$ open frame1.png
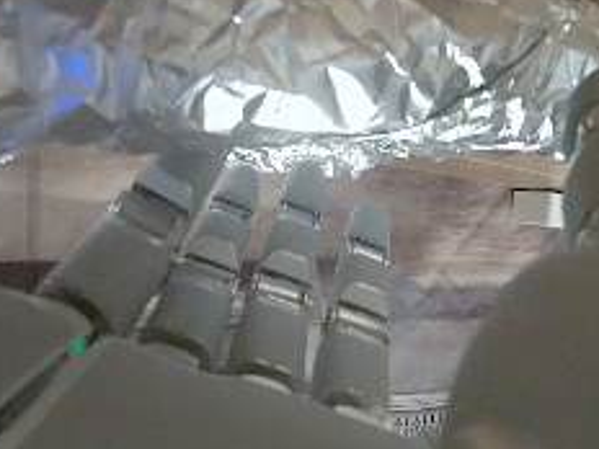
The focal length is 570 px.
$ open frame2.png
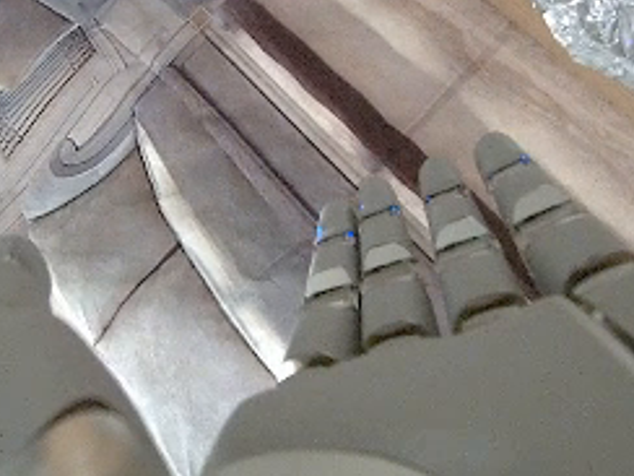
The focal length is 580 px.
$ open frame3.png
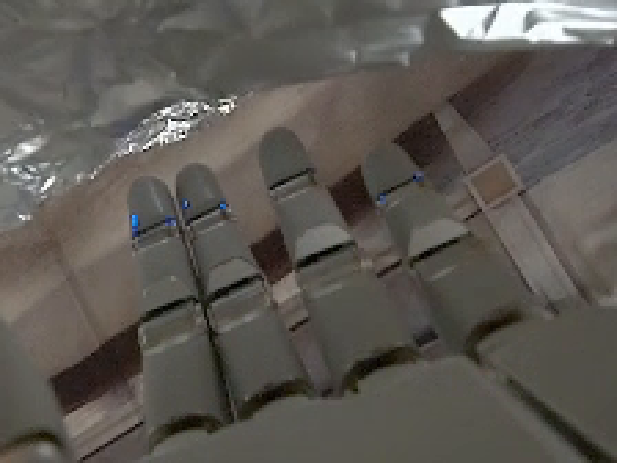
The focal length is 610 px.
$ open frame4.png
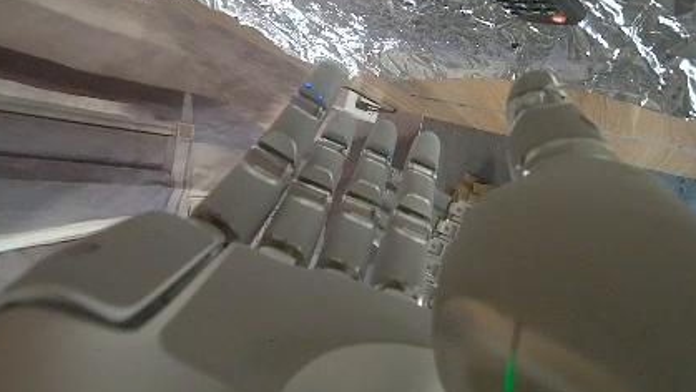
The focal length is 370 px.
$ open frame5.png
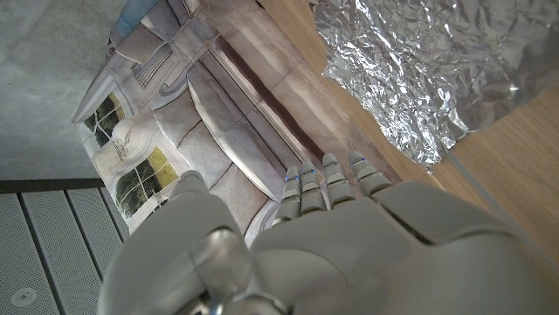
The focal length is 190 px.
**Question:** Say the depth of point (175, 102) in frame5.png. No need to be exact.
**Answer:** about 75 cm

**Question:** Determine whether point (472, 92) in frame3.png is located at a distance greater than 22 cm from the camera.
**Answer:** yes

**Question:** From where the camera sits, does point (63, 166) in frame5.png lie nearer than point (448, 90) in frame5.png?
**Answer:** no

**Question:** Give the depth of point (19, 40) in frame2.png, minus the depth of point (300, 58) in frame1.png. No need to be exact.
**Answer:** 70 cm

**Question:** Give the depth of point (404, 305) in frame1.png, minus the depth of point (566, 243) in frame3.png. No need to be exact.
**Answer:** 32 cm

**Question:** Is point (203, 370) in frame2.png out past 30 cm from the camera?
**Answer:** yes

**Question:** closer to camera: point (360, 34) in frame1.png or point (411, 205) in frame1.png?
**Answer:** point (360, 34) in frame1.png

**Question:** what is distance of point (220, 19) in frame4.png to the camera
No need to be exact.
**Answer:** about 62 cm

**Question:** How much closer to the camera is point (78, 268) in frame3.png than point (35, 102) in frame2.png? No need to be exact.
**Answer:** 28 cm

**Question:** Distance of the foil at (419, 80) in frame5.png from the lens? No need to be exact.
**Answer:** about 25 cm

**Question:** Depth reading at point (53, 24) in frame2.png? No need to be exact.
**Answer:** about 81 cm

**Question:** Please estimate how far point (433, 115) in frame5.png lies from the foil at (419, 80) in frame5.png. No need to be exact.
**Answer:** about 5 cm

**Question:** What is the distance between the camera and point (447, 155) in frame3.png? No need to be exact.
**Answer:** about 45 cm

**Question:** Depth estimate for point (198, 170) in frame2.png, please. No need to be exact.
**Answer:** about 64 cm

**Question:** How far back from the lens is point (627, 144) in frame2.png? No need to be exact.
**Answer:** about 51 cm

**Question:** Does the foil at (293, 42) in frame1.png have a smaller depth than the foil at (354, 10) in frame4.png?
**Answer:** yes

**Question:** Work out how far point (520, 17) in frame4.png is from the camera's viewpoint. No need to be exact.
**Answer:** about 23 cm

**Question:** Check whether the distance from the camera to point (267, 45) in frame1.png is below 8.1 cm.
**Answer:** no

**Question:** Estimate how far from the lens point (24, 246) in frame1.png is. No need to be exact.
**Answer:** about 57 cm

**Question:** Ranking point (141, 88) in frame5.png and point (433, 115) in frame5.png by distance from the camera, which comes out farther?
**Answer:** point (141, 88) in frame5.png

